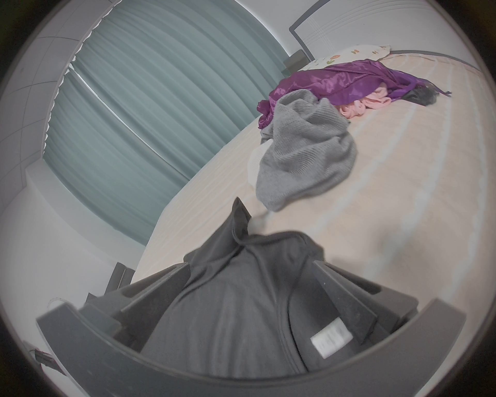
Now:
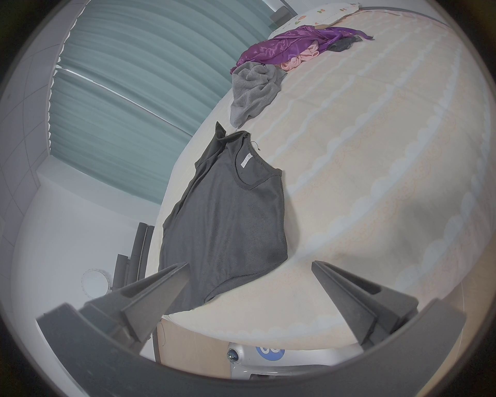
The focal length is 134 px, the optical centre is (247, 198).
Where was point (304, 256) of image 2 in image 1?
out of view
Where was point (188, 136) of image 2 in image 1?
[184, 179]
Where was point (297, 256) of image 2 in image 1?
out of view
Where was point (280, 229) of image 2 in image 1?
out of view
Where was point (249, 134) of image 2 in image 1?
[319, 250]
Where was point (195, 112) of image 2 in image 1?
[195, 155]
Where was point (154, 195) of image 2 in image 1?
[138, 233]
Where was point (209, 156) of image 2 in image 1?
[212, 259]
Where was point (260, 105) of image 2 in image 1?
[335, 178]
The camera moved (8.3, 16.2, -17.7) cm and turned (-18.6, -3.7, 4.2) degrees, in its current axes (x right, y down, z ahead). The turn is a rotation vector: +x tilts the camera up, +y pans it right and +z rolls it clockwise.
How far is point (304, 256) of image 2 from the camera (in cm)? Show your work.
Match in image 1: out of view, so can't triangulate
Estimated depth ≈ 13.0 cm
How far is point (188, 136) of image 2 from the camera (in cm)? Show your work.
Match in image 1: (184, 179)
Lens distortion: too large to triangulate
Estimated depth ≈ 151.0 cm
